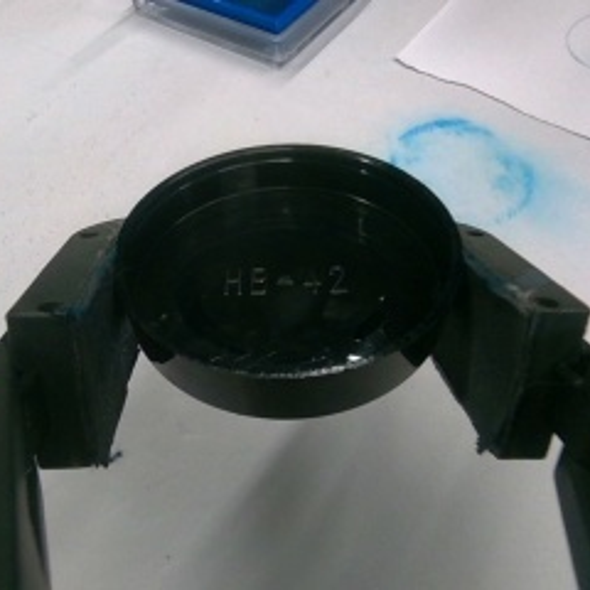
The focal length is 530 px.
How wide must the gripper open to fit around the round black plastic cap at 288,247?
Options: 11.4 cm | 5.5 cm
5.5 cm
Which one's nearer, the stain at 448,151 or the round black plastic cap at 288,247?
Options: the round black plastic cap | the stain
the round black plastic cap
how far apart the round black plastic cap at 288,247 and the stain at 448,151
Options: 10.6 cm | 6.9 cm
10.6 cm
